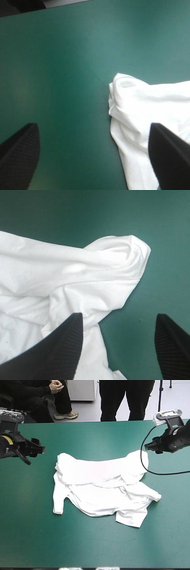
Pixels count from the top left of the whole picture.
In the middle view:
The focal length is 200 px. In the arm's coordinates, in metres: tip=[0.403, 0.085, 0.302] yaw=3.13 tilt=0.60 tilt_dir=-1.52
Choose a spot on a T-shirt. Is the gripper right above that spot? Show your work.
T-shirt: at (82, 281)
Spot straight below the gripper: (122, 324)
Offset right in the picture ≈ -0.064 m
Offset up in the picture ≈ 0.066 m
Picture right, in the arm's axes = (cos(yaw), sin(yaw)) = (cos(3.13), sin(3.13)) = (-1.000, 0.012)
Picture up, in the arm's axes = (-sin(yaw), cos(yaw)) = (-0.012, -1.000)
Move = offset right × picture right + offset up × picture up = -0.064 × (-1.000, 0.012) + 0.066 × (-0.012, -1.000) = (0.063, -0.067) m
New position = tip + move = (0.403, 0.085) + (0.063, -0.067) = (0.466, 0.018) m
Length of the move = √(0.063² + (-0.067)²) = 0.092 m
Lined up (within 0.02 m)? 0.092 ≥ 0.02, so no
